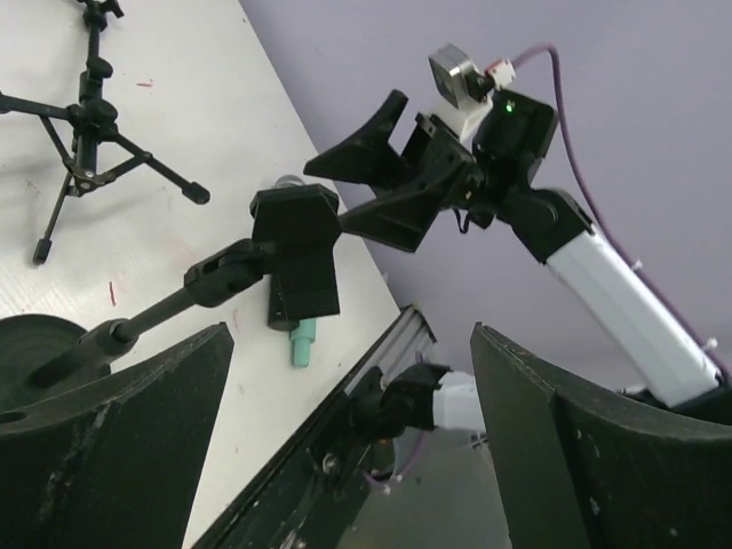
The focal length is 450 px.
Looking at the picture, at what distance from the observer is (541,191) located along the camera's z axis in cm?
42.8

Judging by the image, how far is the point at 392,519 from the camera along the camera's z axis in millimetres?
627

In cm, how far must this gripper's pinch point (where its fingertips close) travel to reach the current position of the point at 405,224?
25.9

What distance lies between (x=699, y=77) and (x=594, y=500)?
27.54 inches

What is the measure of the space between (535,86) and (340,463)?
1.971 ft

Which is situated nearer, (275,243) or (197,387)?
(197,387)

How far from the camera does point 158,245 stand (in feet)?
1.584

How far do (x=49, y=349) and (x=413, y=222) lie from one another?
1.042ft

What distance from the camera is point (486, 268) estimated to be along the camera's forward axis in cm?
79.5

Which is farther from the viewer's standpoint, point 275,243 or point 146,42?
point 146,42

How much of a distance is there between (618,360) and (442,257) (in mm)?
348

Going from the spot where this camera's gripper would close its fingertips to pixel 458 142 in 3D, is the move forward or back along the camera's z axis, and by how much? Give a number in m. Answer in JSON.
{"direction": "forward", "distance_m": 0.237}

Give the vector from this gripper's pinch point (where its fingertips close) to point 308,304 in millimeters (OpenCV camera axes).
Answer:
(-22, -7, 59)

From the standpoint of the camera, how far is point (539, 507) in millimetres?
92

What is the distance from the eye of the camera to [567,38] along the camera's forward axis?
61.7 cm

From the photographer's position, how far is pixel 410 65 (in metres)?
0.717

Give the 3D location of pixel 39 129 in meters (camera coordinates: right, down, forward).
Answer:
(-0.314, -0.143, 0.422)

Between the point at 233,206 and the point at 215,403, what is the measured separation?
19.40 inches

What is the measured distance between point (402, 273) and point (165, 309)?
650mm

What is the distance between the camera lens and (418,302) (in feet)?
2.883

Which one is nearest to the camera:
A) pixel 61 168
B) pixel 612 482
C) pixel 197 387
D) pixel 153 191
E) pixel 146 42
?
pixel 612 482

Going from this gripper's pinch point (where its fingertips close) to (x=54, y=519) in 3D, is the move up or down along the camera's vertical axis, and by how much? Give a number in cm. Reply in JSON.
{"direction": "down", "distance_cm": 1.8}

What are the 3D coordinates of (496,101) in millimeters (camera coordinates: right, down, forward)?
(123, -171, 427)

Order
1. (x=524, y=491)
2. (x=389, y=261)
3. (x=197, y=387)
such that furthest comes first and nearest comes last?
(x=389, y=261) > (x=197, y=387) > (x=524, y=491)

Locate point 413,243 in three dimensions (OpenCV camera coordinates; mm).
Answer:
(41, -34, 411)

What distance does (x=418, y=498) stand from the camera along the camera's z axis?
2.259 ft

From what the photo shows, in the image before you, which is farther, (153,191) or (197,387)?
(153,191)
